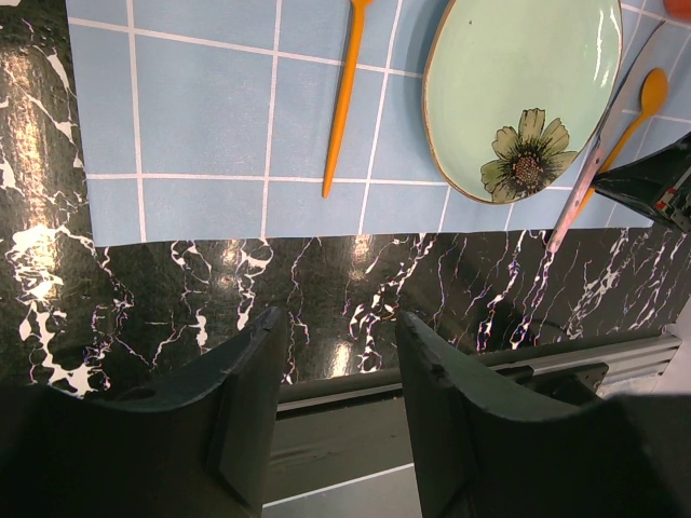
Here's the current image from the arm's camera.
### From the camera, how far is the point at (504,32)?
approximately 31.9 centimetres

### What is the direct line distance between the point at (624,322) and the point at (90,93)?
approximately 71.0 centimetres

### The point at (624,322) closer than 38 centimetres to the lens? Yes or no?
no

